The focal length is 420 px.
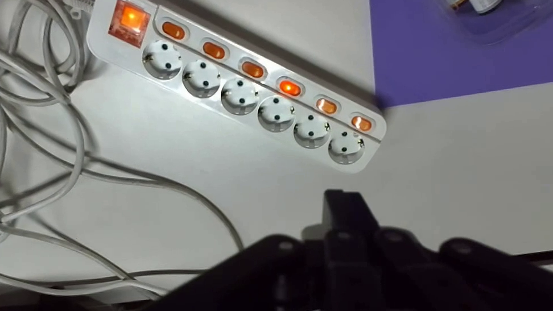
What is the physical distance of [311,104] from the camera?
1.436 ft

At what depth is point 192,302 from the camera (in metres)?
0.094

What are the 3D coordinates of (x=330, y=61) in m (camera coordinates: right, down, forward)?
(0.057, -0.100, 0.450)

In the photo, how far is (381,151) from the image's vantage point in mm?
495

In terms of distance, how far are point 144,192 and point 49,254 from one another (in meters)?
0.181

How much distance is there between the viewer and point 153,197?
527 mm

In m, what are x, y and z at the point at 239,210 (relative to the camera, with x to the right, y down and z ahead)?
(-0.048, 0.071, 0.534)

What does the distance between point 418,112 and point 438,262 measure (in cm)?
39.1

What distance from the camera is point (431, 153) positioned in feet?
1.627

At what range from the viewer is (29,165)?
20.09 inches

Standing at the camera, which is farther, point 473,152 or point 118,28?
point 473,152

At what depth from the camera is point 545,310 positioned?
10.1 cm

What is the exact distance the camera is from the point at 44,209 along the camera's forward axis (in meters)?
0.539

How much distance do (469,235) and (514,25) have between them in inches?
10.50

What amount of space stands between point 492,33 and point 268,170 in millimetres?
277

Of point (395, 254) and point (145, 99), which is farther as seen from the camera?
point (145, 99)

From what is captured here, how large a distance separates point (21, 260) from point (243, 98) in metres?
0.406

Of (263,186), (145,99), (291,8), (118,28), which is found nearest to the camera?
(118,28)

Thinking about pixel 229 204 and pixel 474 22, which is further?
pixel 229 204

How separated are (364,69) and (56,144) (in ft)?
1.214

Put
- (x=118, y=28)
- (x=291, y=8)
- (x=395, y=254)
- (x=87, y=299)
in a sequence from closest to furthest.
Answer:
(x=395, y=254)
(x=118, y=28)
(x=291, y=8)
(x=87, y=299)

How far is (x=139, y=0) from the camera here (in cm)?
39.1

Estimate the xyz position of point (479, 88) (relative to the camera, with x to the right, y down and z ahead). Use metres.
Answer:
(0.220, -0.072, 0.460)
